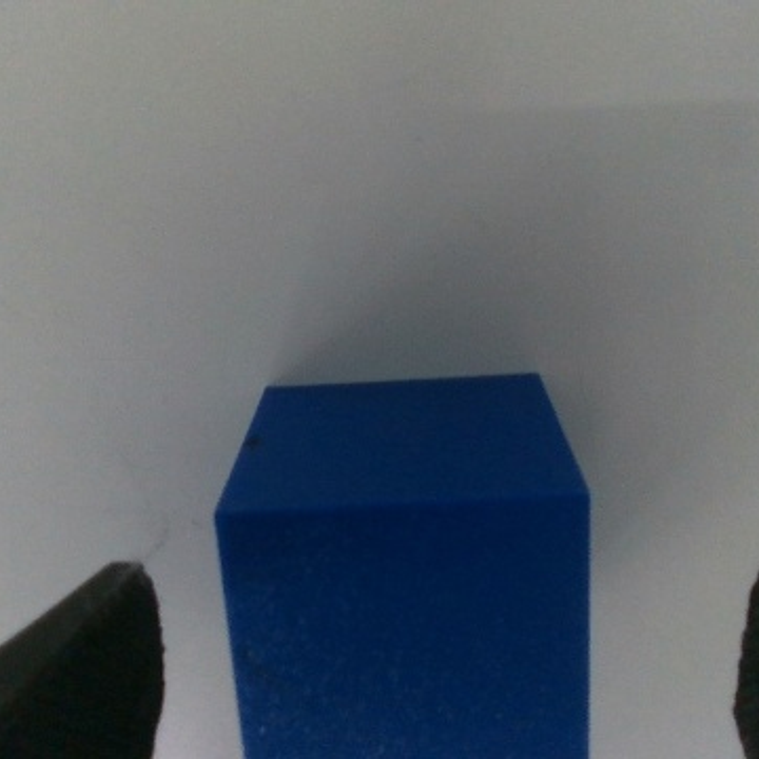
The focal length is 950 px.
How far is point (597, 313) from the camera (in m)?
0.169
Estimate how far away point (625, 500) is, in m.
0.184
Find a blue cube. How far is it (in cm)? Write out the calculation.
Position in the image: (407, 559)
Opposite edges: (222, 566), (587, 566)
Size in the image = 587 - 222 = 365 px
Real size ≈ 5.3 cm
Distance from the camera = focal length · real size / size in the image = 950 · 5.3 / 365 = 13.8 cm
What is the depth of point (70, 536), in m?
0.192
